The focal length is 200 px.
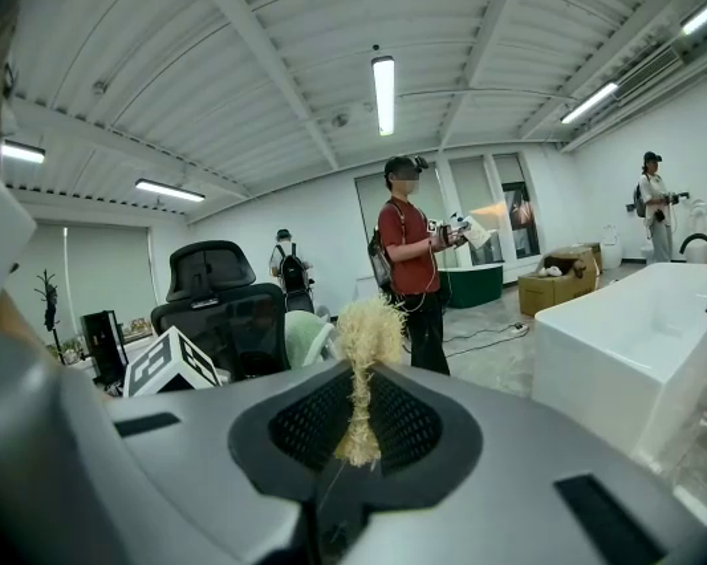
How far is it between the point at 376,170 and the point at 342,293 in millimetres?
2346

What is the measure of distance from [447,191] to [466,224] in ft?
9.466

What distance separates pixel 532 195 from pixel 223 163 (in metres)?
5.457

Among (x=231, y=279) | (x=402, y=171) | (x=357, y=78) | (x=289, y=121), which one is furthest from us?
(x=289, y=121)

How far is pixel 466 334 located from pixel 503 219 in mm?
2498

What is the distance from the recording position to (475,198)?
10.121 ft

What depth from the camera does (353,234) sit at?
3.495 m

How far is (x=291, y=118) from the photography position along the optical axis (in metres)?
1.914

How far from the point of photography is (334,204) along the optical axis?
347.1cm

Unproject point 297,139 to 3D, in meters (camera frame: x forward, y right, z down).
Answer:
(2.386, -0.822, -2.002)

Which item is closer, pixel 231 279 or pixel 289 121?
pixel 231 279

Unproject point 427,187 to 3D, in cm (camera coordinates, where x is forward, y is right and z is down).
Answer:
(325.5, 135.5, -172.6)

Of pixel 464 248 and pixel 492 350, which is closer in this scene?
pixel 492 350

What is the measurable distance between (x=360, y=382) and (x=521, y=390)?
151.2 cm

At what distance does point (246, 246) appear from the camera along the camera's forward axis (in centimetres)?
380.0

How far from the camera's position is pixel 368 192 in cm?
341.9

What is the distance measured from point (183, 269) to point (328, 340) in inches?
29.99

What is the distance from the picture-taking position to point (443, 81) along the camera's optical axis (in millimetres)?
1510

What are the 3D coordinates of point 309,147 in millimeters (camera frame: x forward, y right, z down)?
(2651, -702, -2052)

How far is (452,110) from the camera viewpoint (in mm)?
1947

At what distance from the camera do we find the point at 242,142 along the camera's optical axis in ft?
6.956

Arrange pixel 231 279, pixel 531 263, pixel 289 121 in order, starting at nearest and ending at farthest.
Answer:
1. pixel 231 279
2. pixel 289 121
3. pixel 531 263

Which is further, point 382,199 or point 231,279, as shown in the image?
point 382,199
